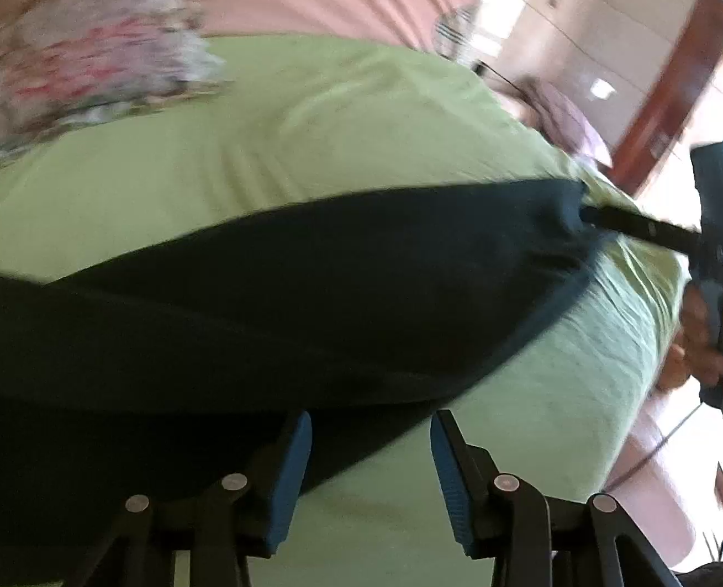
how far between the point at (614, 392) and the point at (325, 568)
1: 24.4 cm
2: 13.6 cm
1
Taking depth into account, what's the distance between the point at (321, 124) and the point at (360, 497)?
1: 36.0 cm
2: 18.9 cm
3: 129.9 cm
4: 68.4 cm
1
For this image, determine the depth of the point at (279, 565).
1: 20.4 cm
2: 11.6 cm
2
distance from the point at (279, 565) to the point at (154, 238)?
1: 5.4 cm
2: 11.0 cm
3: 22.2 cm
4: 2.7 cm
3
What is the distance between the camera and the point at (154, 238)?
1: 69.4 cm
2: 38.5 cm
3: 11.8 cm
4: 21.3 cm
4
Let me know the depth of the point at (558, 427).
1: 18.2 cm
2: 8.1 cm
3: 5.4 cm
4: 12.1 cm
1
